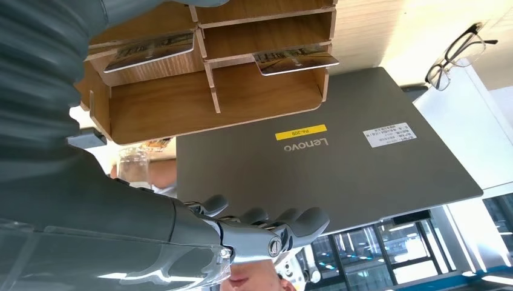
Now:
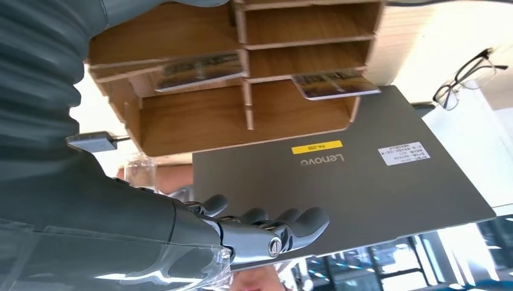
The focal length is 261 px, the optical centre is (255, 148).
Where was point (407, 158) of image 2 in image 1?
[393, 139]
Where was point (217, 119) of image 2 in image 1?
[186, 105]
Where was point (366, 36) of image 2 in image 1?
[325, 8]
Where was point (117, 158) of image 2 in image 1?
[108, 154]
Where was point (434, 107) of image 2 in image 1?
[427, 88]
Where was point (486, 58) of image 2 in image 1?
[475, 33]
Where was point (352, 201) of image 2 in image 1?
[335, 184]
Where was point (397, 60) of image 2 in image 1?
[381, 41]
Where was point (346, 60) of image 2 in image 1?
[309, 36]
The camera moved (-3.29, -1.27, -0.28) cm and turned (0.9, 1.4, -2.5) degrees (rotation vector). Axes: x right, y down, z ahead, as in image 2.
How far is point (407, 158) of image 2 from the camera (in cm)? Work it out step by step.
In image 1: (393, 139)
Lens distortion: small
Without the rotation = (393, 139) rotated by (-0.9, -1.4, 2.5) degrees = (385, 149)
Disparity in x = 385 - 407 = -22 px
Pixels from centre = 385 - 255 = 130 px
Depth = (focal length * move right - pixels from centre * move ahead) / disparity = (261 * (-3.29) - 130 * (-0.28)) / (-22) = (-858.69 - (-36.4)) / (-22) = -822.29 / (-22) = 37.4 cm
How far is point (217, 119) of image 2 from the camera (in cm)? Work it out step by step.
In image 1: (186, 105)
Lens distortion: small
Without the rotation = (186, 105) rotated by (-0.9, -1.4, 2.5) degrees = (181, 106)
Disparity in x = 181 - 217 = -36 px
Pixels from centre = 181 - 255 = -74 px
Depth = (focal length * move right - pixels from centre * move ahead) / disparity = (261 * (-3.29) - (-74) * (-0.28)) / (-36) = (-858.69 - 20.72) / (-36) = -879.41 / (-36) = 24.4 cm
